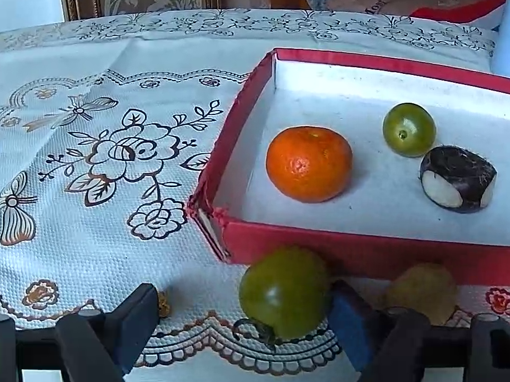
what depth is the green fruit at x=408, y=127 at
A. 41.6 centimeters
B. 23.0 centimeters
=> B
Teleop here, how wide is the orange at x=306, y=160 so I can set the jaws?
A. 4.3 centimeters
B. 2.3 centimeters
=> A
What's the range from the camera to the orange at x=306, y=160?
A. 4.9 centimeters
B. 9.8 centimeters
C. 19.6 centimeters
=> C
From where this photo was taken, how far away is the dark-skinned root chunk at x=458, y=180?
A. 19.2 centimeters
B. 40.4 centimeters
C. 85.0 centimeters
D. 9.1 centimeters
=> A
